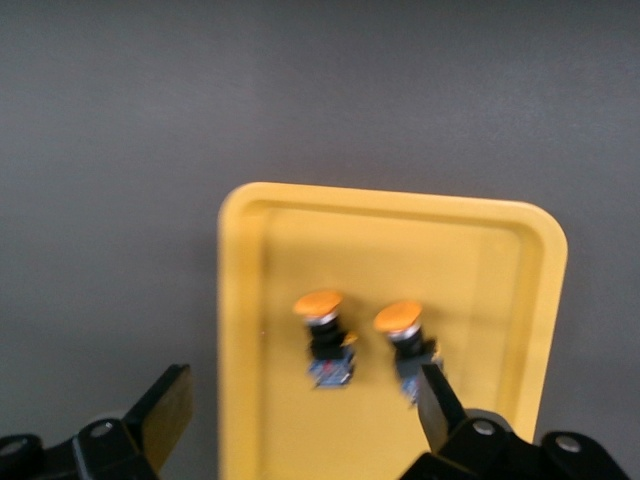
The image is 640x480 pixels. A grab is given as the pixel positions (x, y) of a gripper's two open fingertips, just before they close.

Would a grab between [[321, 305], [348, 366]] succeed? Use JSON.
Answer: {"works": false, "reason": "too_narrow"}

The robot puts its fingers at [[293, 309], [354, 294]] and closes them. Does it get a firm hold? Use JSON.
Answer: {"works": true}

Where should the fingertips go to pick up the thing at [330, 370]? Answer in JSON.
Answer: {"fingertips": [[304, 338], [364, 326]]}

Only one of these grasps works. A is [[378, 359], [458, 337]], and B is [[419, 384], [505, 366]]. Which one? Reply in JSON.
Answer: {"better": "A", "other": "finger_hits_object"}

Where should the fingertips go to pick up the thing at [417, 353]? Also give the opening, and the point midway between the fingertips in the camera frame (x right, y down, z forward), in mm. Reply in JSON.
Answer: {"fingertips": [[381, 350], [448, 331]], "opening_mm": 59, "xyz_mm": [77, 85, 327]}

